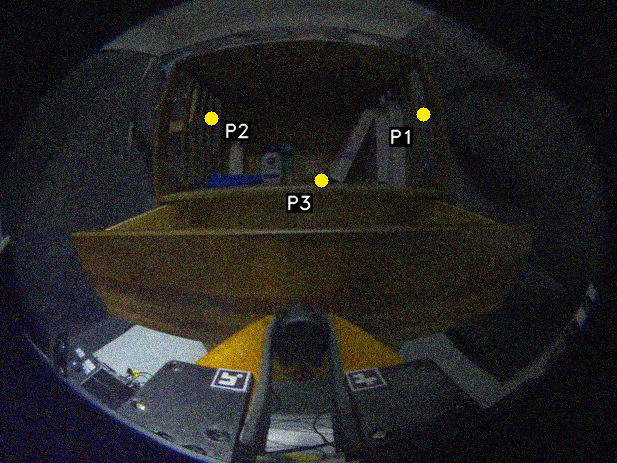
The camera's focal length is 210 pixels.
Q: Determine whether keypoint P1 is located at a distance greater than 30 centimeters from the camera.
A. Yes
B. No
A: A
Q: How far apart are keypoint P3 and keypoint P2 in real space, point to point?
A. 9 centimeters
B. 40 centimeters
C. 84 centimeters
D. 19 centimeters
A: B
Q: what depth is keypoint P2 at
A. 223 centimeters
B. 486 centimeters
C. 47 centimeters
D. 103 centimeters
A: C
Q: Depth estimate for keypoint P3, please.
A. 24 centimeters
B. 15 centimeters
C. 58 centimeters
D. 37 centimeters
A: C
